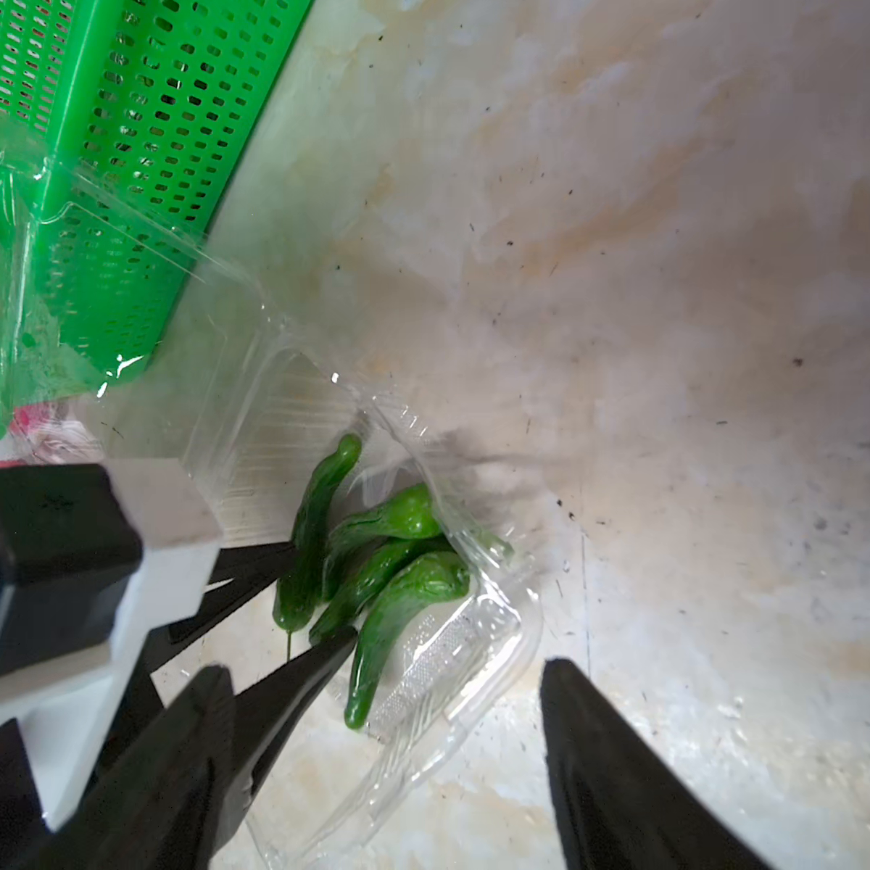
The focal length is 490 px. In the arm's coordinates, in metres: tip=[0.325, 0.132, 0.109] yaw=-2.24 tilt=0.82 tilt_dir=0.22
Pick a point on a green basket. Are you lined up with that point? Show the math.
Green basket: pixel (141, 83)
Going straight down, the gripper lands at: (563, 585)
Gap right in the picture ≈ -0.146 m
Gap up in the picture ≈ 0.187 m
Picture right, in the arm's axes = (cos(yaw), sin(yaw)) = (cos(-2.24), sin(-2.24)) = (-0.620, -0.784)
Picture up, in the arm's axes = (-sin(yaw), cos(yaw)) = (0.784, -0.620)
Move = gap right × picture right + gap up × picture up = -0.146 × (-0.620, -0.784) + 0.187 × (0.784, -0.620) = (0.237, -0.001) m
Target = tip + move = (0.325, 0.132) + (0.237, -0.001) = (0.562, 0.131) m
Distance to move = √(0.237² + (-0.001)²) = 0.237 m
Lined up (within 0.02 m)? 0.237 ≥ 0.02, so no
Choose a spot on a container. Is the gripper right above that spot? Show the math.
Container: pixel (286, 388)
Going straight down, the gripper lands at: (563, 585)
Gap right in the picture ≈ -0.147 m
Gap up in the picture ≈ 0.073 m
Picture right, in the arm's axes = (cos(yaw), sin(yaw)) = (cos(-2.24), sin(-2.24)) = (-0.620, -0.784)
Picture up, in the arm's axes = (-sin(yaw), cos(yaw)) = (0.784, -0.620)
Move = gap right × picture right + gap up × picture up = -0.147 × (-0.620, -0.784) + 0.073 × (0.784, -0.620) = (0.148, 0.070) m
Target = tip + move = (0.325, 0.132) + (0.148, 0.070) = (0.473, 0.202) m
Distance to move = √(0.148² + 0.070²) = 0.164 m
Lined up (within 0.02 m)? 0.164 ≥ 0.02, so no
